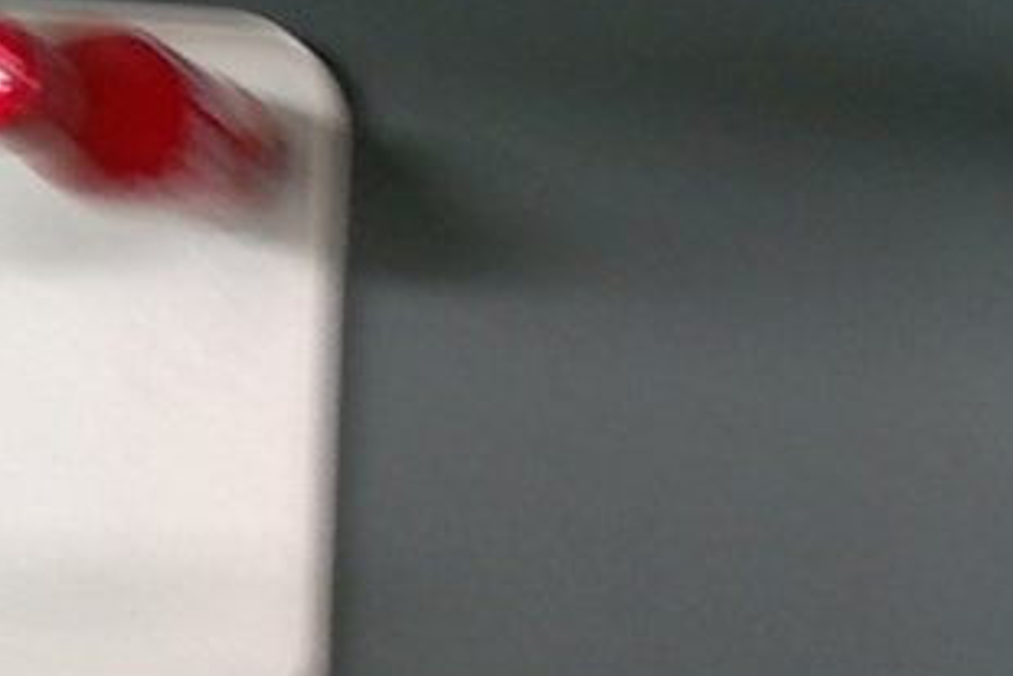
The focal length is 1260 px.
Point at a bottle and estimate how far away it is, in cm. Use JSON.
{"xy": [116, 119], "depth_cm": 34.3}
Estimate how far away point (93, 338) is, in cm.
46.3
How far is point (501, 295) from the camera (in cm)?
47.5
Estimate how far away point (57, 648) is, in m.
0.475
